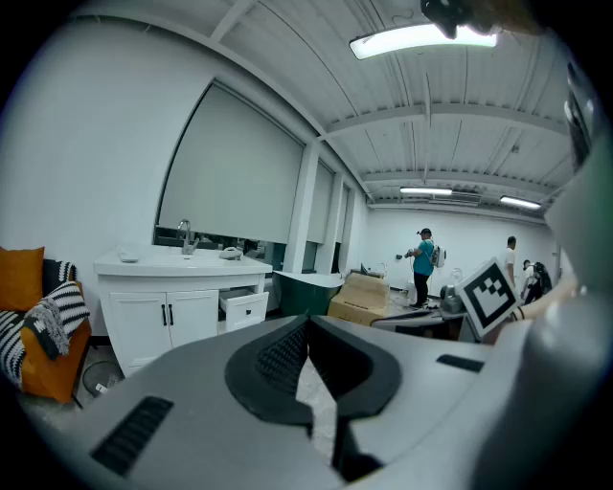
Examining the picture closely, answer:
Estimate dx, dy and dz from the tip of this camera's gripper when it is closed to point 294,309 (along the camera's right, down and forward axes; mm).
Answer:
(-140, 646, 1368)

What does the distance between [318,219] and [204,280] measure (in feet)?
7.38

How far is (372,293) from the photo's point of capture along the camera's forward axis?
158.9 centimetres

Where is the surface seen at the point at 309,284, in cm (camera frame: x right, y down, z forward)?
(3.0, 38.9, 137.6)

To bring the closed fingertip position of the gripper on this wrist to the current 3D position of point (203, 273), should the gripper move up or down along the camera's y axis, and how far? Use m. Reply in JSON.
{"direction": "down", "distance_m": 0.099}

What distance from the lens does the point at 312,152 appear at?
2108mm

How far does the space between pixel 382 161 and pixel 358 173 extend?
0.66m

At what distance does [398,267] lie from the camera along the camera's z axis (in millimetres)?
3889

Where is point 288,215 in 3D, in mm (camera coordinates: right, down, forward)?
(-264, -428, 2090)

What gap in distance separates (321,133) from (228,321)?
2.64 metres

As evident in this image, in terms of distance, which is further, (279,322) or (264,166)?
(264,166)

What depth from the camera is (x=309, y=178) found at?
2122mm

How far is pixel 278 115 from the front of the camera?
1.55 metres

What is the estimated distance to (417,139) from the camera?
1.77m

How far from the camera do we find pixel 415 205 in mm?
3461

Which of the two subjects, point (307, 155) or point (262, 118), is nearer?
point (262, 118)

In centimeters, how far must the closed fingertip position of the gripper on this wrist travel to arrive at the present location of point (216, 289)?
88.6

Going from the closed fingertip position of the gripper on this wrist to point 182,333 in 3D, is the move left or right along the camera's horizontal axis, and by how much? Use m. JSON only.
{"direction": "left", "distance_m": 0.721}

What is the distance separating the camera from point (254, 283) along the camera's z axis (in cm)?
98.4

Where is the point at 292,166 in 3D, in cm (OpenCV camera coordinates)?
(-21.4, -119.5, 202.5)

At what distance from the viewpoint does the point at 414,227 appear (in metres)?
3.77

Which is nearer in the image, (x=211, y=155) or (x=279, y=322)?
(x=279, y=322)

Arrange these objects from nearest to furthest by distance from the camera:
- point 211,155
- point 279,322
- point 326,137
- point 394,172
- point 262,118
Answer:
point 279,322
point 211,155
point 262,118
point 326,137
point 394,172

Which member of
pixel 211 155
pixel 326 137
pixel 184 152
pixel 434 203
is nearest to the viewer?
pixel 184 152

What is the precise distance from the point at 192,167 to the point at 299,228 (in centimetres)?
146.5

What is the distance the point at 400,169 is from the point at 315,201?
2205 mm

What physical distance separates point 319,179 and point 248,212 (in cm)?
161.4
